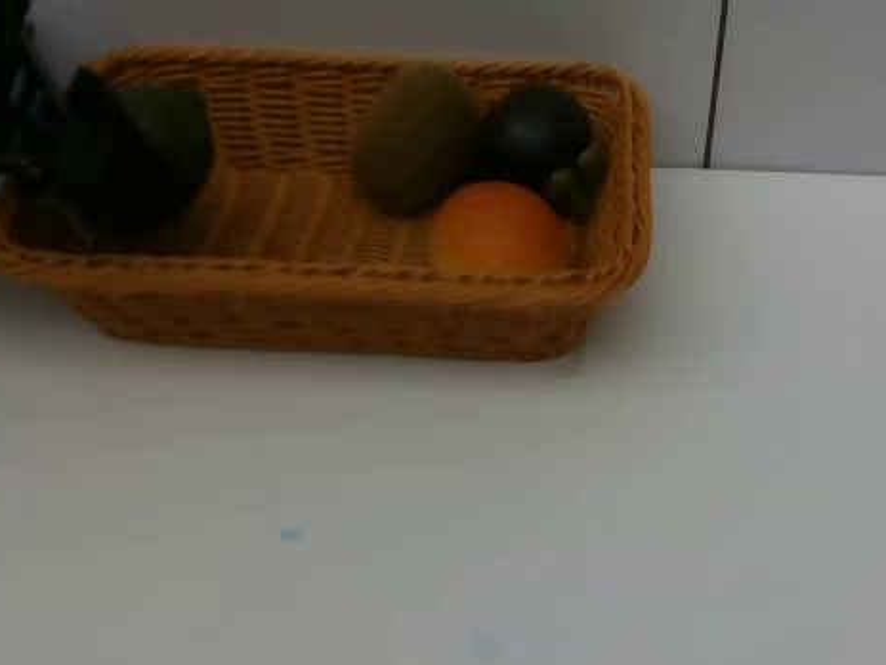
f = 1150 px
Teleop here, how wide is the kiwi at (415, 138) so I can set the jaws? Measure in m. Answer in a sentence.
I'd put it at 0.062 metres.
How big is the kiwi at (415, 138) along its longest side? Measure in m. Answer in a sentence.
It's about 0.090 metres long.
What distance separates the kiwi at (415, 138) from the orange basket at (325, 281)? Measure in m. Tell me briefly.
Roughly 0.147 metres in a straight line.
